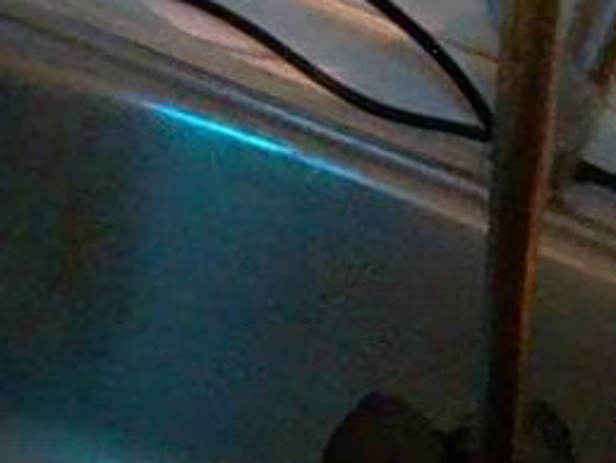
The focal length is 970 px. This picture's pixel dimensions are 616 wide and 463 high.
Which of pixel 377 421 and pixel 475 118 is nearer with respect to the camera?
pixel 377 421

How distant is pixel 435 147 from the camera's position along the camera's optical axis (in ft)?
1.345

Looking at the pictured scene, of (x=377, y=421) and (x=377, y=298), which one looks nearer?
(x=377, y=421)

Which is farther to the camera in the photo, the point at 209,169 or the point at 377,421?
the point at 209,169

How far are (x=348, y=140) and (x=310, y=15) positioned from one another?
0.085m

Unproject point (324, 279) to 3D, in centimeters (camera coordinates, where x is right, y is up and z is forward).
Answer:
(0.7, -1.9, 36.7)

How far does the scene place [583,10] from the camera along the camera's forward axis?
37.8 centimetres

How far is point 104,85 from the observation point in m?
0.357

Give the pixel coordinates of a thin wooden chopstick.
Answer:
(530, 77)

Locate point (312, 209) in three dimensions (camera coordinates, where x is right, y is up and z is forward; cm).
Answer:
(0.2, 0.7, 36.2)

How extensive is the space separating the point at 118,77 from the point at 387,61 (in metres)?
0.123

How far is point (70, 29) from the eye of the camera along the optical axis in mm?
381

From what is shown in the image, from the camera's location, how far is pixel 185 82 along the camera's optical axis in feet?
1.223

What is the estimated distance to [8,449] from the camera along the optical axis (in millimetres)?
374

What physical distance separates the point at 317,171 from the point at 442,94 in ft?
0.303

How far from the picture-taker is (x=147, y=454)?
15.37 inches

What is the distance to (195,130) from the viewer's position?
36.1 centimetres

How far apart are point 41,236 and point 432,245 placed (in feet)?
0.470
